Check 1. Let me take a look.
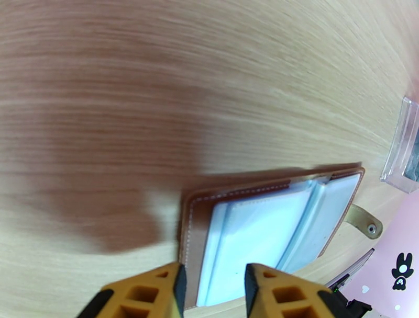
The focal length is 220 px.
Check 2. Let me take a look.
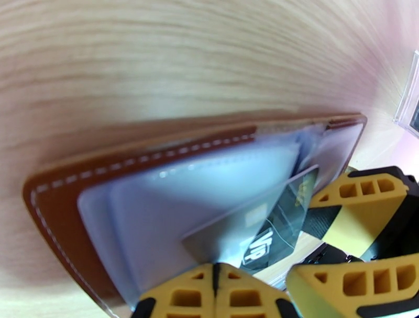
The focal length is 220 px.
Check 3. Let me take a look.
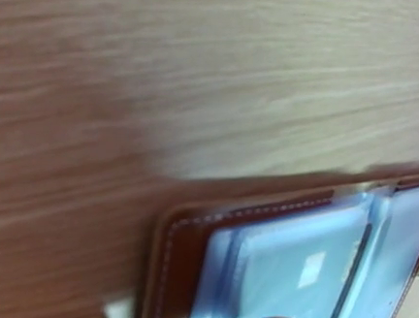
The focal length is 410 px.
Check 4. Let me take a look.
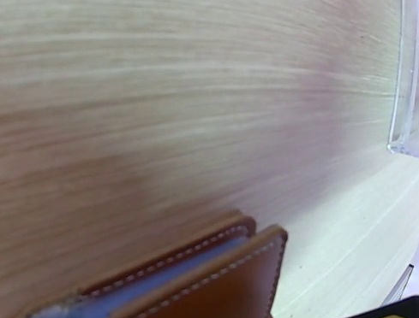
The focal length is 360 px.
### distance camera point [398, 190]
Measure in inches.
10.2 inches

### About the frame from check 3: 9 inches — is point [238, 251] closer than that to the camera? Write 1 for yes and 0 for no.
1

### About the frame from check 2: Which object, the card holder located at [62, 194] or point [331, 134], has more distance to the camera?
Point [331, 134]

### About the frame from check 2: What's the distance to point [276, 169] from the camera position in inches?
2.9 inches

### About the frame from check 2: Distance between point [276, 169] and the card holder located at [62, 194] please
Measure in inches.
2.5 inches

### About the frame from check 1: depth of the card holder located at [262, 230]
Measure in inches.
4.4 inches

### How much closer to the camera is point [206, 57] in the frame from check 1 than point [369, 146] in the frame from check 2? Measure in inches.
3.8 inches

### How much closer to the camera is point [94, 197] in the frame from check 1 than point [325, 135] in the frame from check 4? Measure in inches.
2.3 inches

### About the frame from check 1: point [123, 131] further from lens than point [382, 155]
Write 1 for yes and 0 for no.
0

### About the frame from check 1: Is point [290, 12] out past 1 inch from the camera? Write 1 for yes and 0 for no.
1

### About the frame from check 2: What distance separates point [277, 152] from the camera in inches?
2.7 inches

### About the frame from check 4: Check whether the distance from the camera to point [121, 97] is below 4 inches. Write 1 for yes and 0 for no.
1

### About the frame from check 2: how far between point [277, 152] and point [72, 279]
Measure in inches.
3.3 inches

